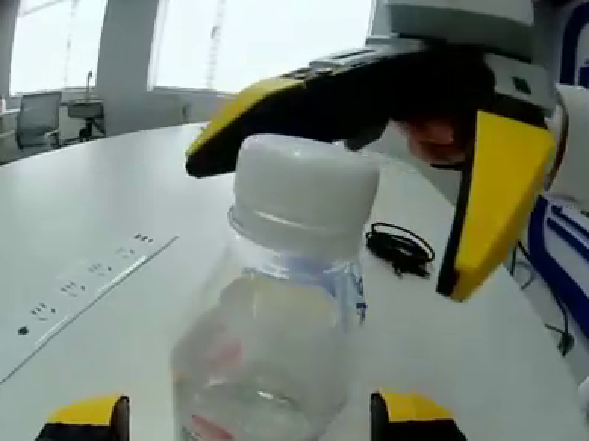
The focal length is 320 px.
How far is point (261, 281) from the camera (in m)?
0.068
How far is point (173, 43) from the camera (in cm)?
219.8
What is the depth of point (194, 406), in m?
0.084
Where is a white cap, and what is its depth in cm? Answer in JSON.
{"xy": [303, 182], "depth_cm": 5.8}
